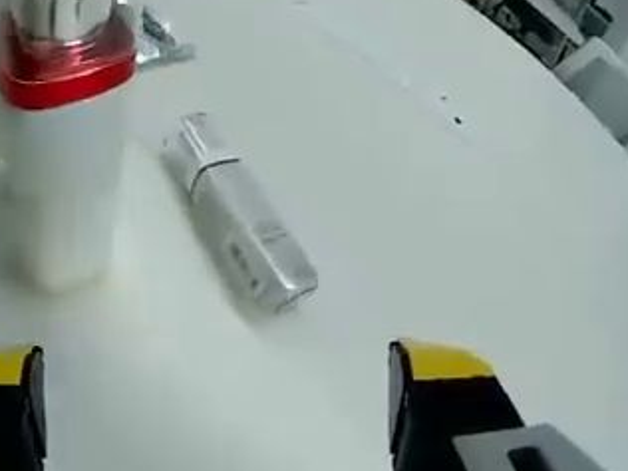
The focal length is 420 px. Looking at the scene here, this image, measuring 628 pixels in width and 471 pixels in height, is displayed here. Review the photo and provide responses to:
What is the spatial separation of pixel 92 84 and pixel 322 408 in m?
0.179

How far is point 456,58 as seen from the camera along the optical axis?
0.546m

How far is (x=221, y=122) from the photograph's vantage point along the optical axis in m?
0.277

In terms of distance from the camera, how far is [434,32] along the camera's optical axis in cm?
57.4

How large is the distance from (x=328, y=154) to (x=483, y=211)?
0.155 m

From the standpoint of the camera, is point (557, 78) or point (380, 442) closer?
point (380, 442)

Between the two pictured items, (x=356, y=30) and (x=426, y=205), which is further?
(x=356, y=30)

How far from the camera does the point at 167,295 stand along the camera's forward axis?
19.8cm

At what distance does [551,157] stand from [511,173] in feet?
0.467

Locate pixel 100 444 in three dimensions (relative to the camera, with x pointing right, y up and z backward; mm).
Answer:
(-83, -93, -147)

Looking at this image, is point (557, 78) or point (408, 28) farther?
point (557, 78)

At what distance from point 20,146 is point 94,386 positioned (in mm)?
116

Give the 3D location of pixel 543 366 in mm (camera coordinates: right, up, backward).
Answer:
(186, -109, -288)

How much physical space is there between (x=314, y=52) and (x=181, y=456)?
36.1cm

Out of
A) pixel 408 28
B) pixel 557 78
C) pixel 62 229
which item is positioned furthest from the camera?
pixel 557 78

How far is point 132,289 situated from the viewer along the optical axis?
0.191m

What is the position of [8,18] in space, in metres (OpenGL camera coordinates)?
(-0.076, 0.054, -0.075)

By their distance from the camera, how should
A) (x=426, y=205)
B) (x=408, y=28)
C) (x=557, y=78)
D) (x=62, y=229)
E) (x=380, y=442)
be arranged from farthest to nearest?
(x=557, y=78) > (x=408, y=28) > (x=426, y=205) > (x=380, y=442) > (x=62, y=229)

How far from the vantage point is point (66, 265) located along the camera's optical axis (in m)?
0.154

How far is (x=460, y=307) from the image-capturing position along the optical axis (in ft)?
0.916

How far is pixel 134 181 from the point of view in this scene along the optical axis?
0.729 feet

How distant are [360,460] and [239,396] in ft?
0.239

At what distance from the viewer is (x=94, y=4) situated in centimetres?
7.9
